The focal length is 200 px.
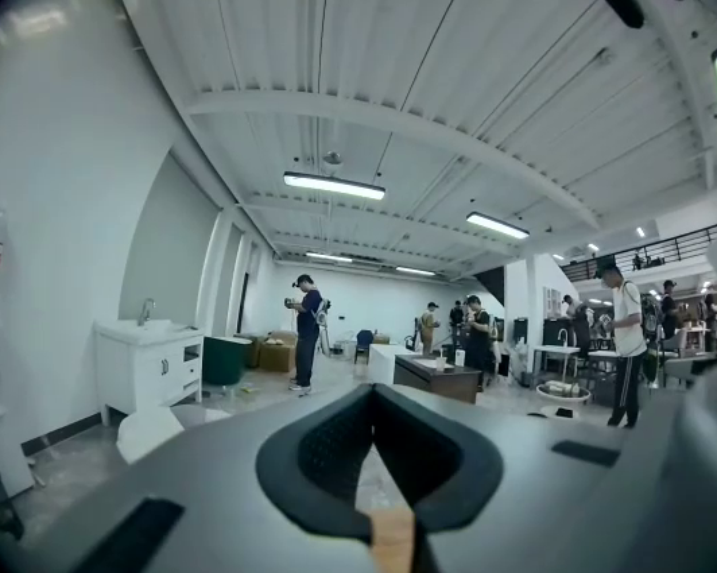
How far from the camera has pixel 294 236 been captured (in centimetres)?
439.7

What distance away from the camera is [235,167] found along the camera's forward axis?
2.353 m

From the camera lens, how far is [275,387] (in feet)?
8.615

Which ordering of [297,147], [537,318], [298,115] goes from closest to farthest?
1. [298,115]
2. [297,147]
3. [537,318]

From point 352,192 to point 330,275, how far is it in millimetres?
2472

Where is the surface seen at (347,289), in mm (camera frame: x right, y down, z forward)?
(-257, 60, 4512)

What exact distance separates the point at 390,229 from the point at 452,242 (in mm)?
1367

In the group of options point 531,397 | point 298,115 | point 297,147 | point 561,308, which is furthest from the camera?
point 561,308

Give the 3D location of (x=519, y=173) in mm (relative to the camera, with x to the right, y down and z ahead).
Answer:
(1673, -1203, 1606)

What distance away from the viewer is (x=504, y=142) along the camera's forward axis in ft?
4.851

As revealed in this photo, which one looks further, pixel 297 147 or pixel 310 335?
pixel 310 335

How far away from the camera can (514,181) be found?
1952 millimetres

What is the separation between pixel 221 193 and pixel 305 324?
2300 mm

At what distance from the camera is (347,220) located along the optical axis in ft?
11.782

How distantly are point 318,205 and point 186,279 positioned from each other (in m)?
2.245

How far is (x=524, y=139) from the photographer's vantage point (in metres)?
1.356

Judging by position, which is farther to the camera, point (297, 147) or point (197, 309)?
point (197, 309)

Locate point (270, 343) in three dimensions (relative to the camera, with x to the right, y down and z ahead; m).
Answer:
(-1.622, 1.034, 3.527)

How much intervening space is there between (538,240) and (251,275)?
20.003ft

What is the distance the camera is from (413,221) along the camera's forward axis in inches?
133.87

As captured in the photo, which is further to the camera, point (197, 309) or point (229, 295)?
point (229, 295)

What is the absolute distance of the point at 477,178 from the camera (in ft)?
6.872

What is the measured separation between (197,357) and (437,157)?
131.17 inches
